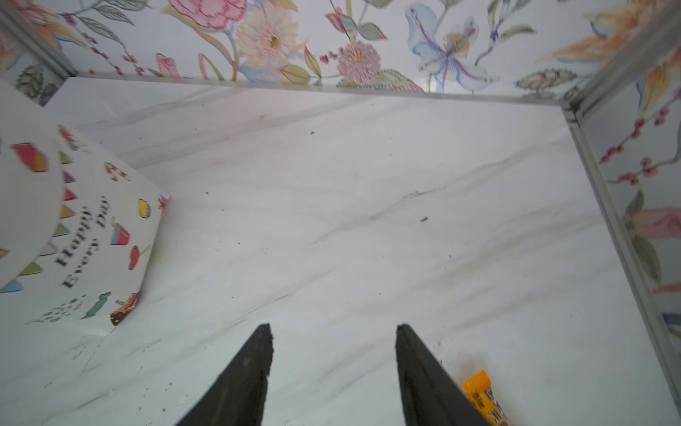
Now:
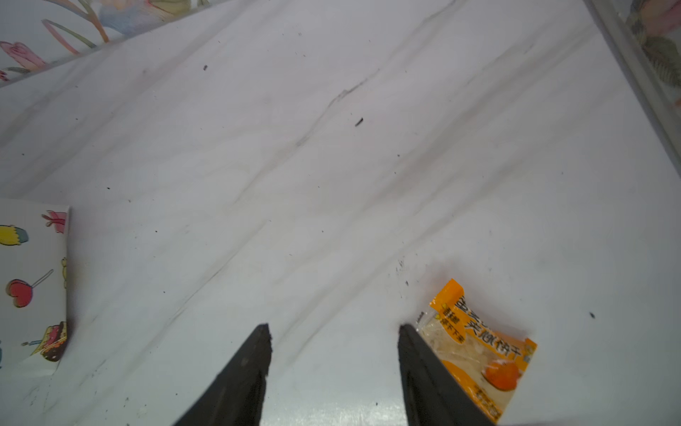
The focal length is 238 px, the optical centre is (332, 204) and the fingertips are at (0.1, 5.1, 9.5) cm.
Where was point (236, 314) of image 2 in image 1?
[292, 338]
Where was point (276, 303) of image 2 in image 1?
[328, 341]
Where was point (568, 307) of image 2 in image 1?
out of view
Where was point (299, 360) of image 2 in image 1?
[338, 399]
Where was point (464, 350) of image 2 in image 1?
out of view
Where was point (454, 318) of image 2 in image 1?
[481, 403]
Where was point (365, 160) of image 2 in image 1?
[423, 250]
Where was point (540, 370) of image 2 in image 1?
out of view
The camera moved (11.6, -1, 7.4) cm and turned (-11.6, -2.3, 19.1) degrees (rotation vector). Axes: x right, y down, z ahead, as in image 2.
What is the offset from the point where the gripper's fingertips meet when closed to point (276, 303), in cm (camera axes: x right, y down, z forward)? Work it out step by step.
In image 1: (328, 341)
Lens distortion: small
Corrected for the turn = (328, 341) rotated by (11.6, 2.3, -19.1) degrees = (371, 277)
Disparity in x = 371 - 276 = 95 px
Pixels from centre = 371 - 332 = 39 px
Depth = (focal length * move right - pixels from centre * move ahead) / disparity = (238 * 11.6 - 39 * 7.4) / 95 = (2760.8 - 288.6) / 95 = 2472.2 / 95 = 26.0 cm
Right of the camera ~ -6.1 cm
Down from the camera ~ 10.1 cm
From the fingertips = (right, down, depth) - fingertips = (-6.1, 10.1, 26.0) - (0.1, 5.1, 9.5) = (-6.2, 5.0, 16.5) cm
If I closed now, would that point be between the fingertips? no
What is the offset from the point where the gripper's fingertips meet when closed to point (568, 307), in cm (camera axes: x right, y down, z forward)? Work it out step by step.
In image 1: out of view, so can't triangulate
Depth by eye ~ 22.0 cm
Right of the camera ~ 21.9 cm
Down from the camera ~ 8.9 cm
From the fingertips = (right, down, depth) - fingertips = (21.9, 8.9, 22.0) - (0.1, 5.1, 9.5) = (21.8, 3.8, 12.5) cm
If I closed now, would that point be between the fingertips? no
